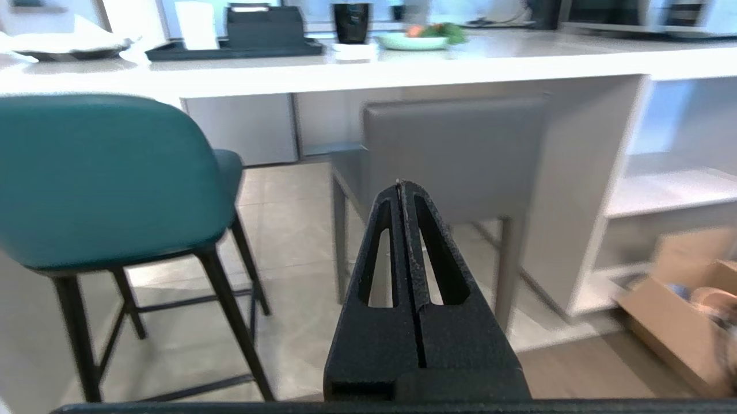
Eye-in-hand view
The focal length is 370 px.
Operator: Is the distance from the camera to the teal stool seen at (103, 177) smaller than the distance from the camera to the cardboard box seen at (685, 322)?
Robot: yes
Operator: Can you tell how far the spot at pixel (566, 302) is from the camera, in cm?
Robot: around 117.5 cm
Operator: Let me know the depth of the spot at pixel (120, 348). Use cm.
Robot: around 119.3 cm
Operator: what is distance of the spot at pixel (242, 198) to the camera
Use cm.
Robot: around 209.2 cm
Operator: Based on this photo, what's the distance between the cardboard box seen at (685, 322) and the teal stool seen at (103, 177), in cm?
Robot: around 140.9 cm
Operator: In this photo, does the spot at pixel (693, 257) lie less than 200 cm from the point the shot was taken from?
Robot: yes
